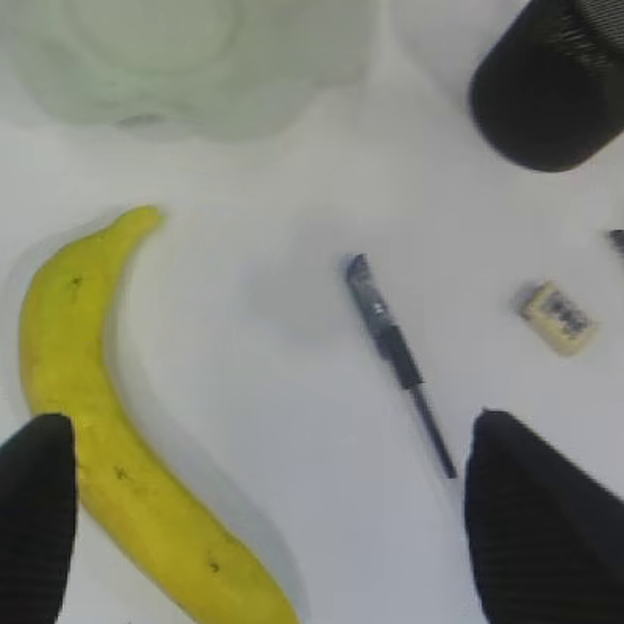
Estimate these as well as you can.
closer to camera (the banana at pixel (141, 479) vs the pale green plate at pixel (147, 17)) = banana
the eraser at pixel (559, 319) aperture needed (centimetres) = 2.5
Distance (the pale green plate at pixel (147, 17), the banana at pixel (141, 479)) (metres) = 0.239
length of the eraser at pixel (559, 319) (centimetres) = 3.6
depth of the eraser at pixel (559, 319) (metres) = 0.385
